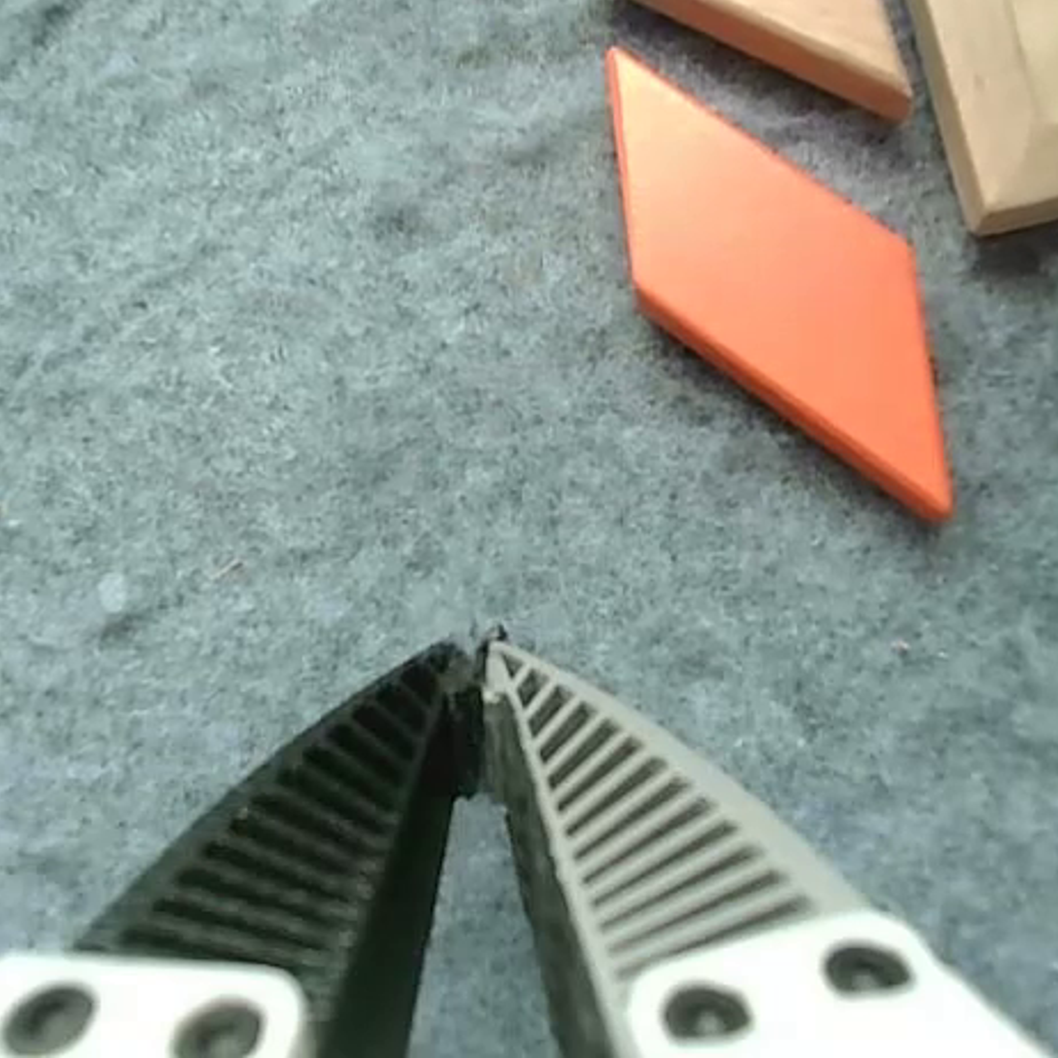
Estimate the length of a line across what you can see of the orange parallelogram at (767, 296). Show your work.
Actual size ≈ 2.6 cm
Edges: (717, 367), (840, 196)
Apparent size = sqrt((840 - 717)^2 + (367 - 196)^2) = 211 px
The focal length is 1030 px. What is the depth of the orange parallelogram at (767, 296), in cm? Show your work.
Depth = focal length * actual size / apparent size = 1030 * 2.6 / 211 = 12.7 cm
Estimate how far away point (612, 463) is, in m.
0.141
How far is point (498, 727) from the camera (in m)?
0.118
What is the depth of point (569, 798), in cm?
9.9
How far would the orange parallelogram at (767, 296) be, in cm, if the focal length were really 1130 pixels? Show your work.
Depth = focal length * actual size / apparent size = 1130 * 2.6 / 211 = 13.9 cm
